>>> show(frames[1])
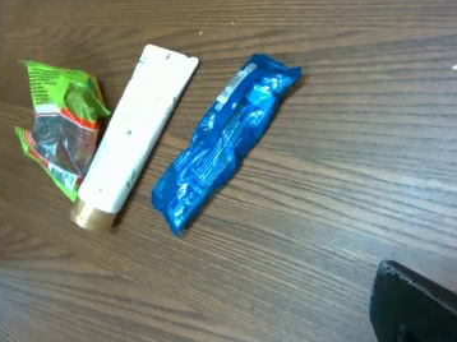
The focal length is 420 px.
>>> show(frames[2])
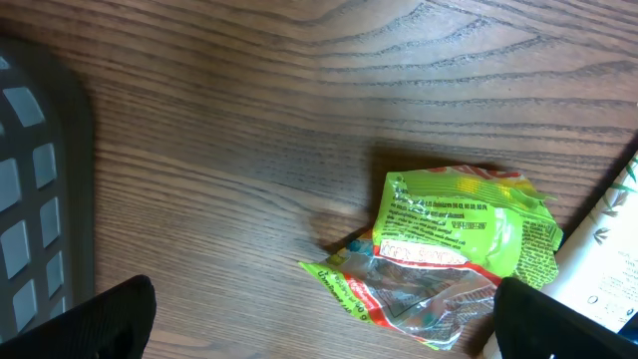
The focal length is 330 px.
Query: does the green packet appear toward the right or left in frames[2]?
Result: Right.
